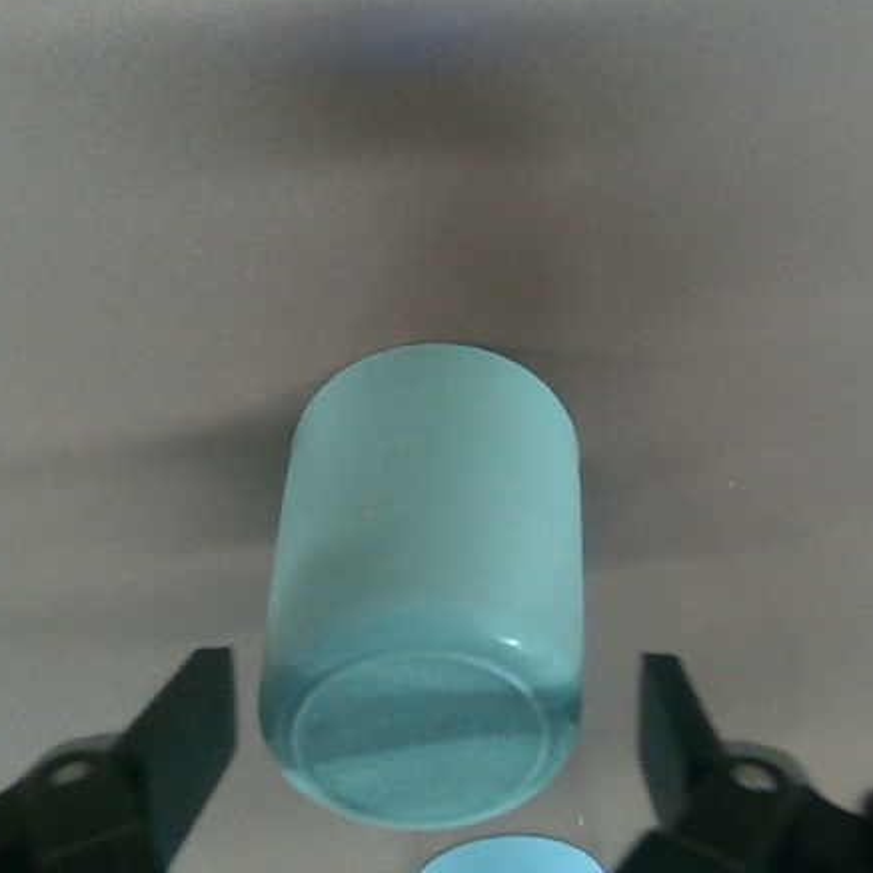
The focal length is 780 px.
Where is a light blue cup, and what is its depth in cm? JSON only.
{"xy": [420, 694], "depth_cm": 12.6}
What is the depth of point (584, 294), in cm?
18.5
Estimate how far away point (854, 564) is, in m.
0.228
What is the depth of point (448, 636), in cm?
12.2
